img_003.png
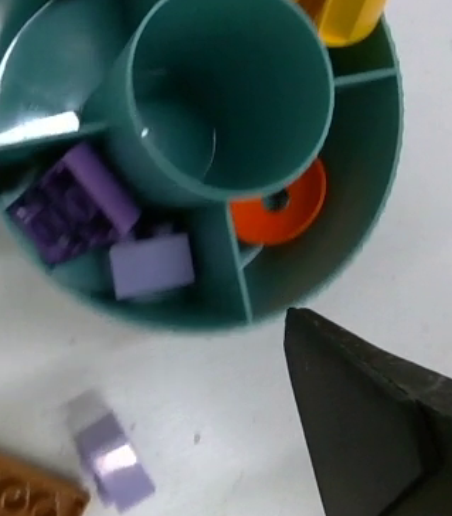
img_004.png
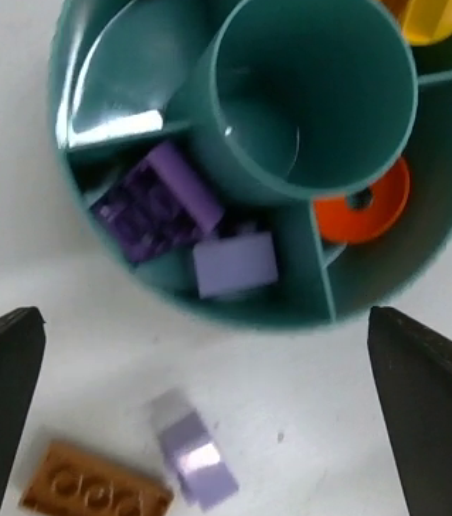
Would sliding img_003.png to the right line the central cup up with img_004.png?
yes
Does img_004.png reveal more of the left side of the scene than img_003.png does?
yes
